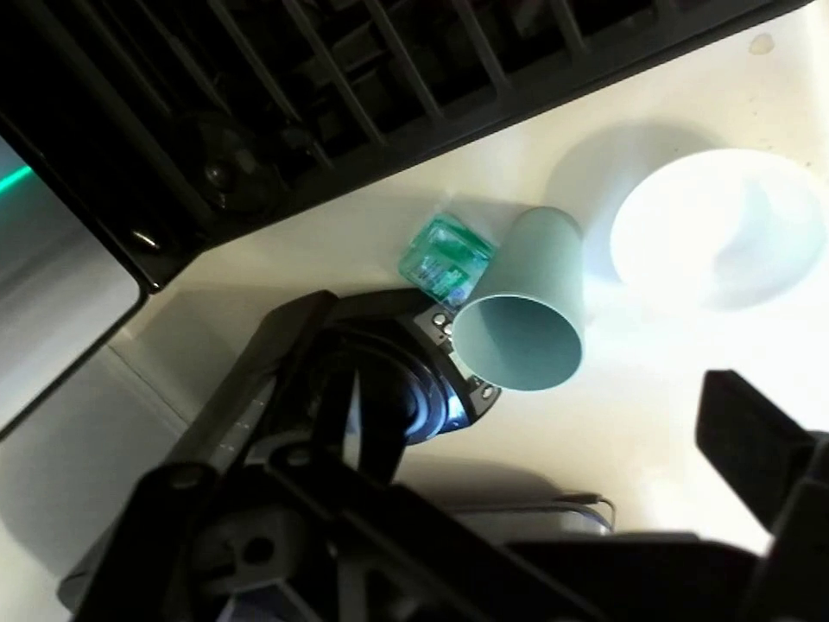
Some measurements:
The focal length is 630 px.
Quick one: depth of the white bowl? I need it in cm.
44.9
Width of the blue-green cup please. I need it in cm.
7.4
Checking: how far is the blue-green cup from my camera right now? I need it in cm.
49.0
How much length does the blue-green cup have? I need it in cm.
13.2
